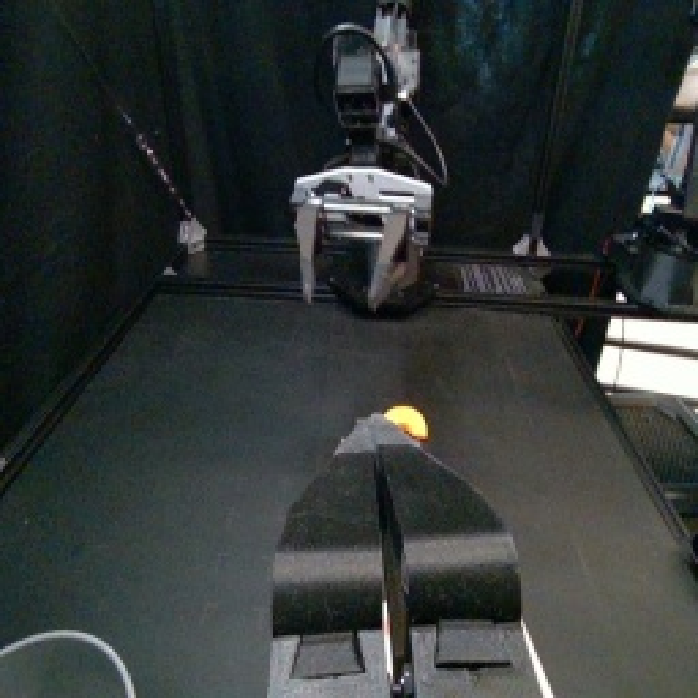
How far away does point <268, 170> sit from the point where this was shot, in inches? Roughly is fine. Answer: About 37 inches.
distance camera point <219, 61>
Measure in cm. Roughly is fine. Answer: About 90 centimetres.
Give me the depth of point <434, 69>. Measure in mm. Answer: About 878 millimetres.
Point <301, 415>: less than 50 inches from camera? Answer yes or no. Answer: Yes.
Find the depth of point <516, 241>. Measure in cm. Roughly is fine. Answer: About 99 centimetres.
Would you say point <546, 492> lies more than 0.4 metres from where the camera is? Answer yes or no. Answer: Yes.
